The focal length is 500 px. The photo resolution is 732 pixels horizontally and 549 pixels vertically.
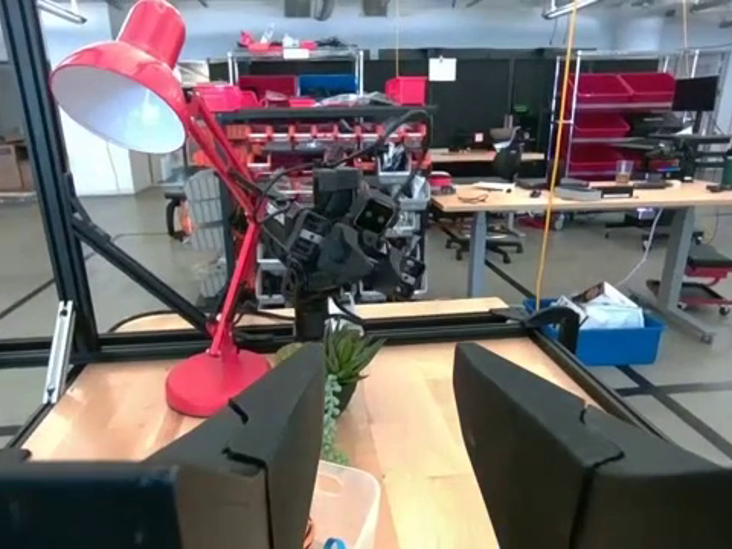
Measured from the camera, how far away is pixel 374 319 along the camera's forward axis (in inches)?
34.04

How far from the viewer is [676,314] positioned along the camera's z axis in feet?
9.528

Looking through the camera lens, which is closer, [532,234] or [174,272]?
[174,272]

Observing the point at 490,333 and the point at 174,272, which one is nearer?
the point at 490,333

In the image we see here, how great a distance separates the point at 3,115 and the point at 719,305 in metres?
7.008

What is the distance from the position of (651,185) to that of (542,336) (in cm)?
256.8

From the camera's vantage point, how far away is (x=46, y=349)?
0.752 metres

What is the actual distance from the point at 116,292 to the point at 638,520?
3.590m

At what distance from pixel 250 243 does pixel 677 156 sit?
3.529m

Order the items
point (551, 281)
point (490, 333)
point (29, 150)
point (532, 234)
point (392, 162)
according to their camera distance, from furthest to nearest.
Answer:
point (532, 234) → point (551, 281) → point (392, 162) → point (490, 333) → point (29, 150)

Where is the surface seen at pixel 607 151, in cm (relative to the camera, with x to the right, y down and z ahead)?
(229.9, -117.2, 484.1)

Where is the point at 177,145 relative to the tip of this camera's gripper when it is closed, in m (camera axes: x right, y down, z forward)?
(-0.191, -0.147, 0.371)

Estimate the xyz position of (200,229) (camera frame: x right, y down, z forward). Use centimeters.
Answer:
(-95.3, -25.9, 279.7)

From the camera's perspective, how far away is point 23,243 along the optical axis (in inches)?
176.85

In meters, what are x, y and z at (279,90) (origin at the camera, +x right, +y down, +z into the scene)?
(-0.634, -1.343, 3.590)

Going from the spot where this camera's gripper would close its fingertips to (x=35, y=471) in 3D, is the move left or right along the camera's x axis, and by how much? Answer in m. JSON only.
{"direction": "left", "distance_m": 0.028}

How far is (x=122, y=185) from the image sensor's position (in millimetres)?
5456

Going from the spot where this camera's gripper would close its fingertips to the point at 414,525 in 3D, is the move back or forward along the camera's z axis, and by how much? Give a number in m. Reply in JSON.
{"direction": "forward", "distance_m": 0.352}

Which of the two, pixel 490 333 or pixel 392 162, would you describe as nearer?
pixel 490 333

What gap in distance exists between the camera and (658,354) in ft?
8.421

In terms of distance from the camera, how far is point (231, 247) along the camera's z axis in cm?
274.3

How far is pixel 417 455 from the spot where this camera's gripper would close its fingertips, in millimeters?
485

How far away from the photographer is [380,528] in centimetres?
45.7

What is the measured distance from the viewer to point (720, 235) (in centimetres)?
477.0

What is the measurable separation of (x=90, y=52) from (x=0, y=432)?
2077mm

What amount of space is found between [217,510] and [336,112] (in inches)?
94.67

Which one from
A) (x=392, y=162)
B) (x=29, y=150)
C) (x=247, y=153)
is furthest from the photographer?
(x=247, y=153)
